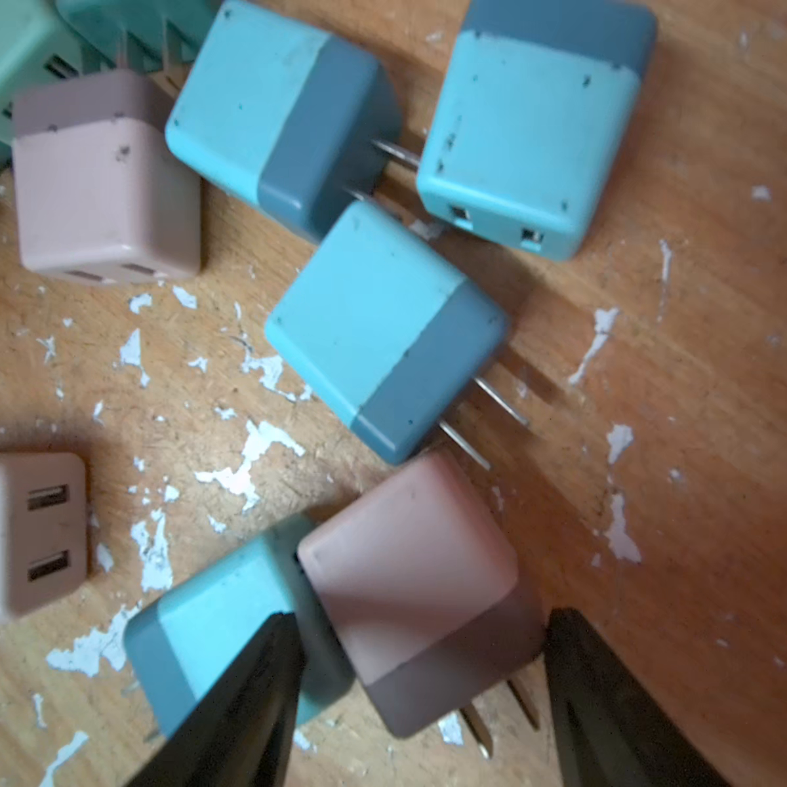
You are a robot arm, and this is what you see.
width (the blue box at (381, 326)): 44 millimetres.
